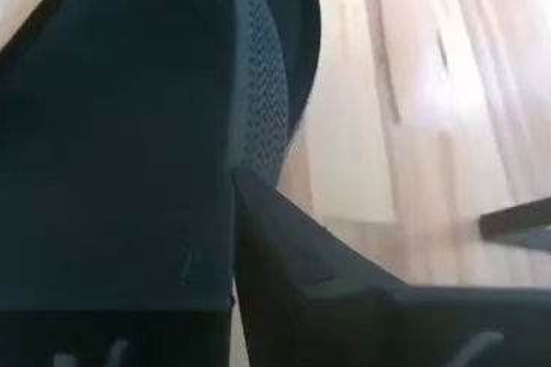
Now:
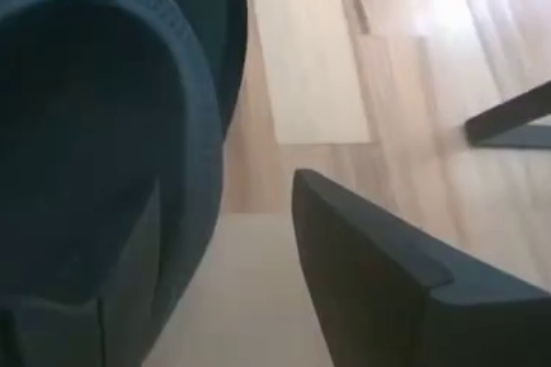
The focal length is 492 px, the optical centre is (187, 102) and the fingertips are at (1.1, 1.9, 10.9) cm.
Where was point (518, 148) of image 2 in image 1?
[525, 247]
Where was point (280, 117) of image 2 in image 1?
[317, 191]
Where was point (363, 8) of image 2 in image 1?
[395, 100]
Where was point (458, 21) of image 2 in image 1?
[478, 121]
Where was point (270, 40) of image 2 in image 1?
[314, 120]
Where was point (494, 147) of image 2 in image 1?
[504, 243]
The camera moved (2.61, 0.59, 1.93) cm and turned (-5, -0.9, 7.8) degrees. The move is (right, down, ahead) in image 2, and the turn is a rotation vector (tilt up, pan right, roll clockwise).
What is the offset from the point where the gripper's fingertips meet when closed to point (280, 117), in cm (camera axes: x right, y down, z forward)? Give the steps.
Same point in image 1: (317, 191)
Lens distortion: small
With the camera's turn undone = (317, 191) rotated by (5, 0.9, -7.8) degrees = (332, 129)
Shift in x = 332 − 280 = 52 px
Pixels from centre = 332 − 187 = 145 px
Depth = (focal length × move right − pixels from centre × move ahead) / shift = (492 × 2.61 − 145 × 1.93) / 52 = (1284.12 − 279.85) / 52 = 1004.27 / 52 = 19.3 cm
Right of the camera = (x − centre x) × depth / focal length = (280 − 187) × 19.3 / 492 = 3.6 cm
Down from the camera = (y − centre y) × depth / focal length = (117 − 102) × 19.3 / 492 = 0.6 cm
From the fingertips = (right, down, depth) − fingertips = (3.6, 0.6, 19.3) − (1.1, 1.9, 10.9) = (2.5, -1.3, 8.4) cm
Is that point where the fingertips would close? no
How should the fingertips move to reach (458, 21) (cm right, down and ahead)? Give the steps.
Same point in image 1: (478, 121)
Lens distortion: small
With the camera's turn undone = (478, 121) rotated by (5, 0.9, -7.8) degrees = (487, 37)
Shift in x = 487 − 458 = 29 px
Pixels from centre = 487 − 187 = 300 px
Depth = (focal length × move right − pixels from centre × move ahead) / shift = (492 × 2.61 − 300 × 1.93) / 29 = (1284.12 − 579) / 29 = 705.12 / 29 = 24.3 cm
Right of the camera ≈ 13.6 cm
Down from the camera ≈ -4.0 cm
From the fingertips = (right, down, depth) − fingertips = (13.6, -4.0, 24.3) − (1.1, 1.9, 10.9) = (12.5, -5.9, 13.4) cm
Is that point where the fingertips would close? no
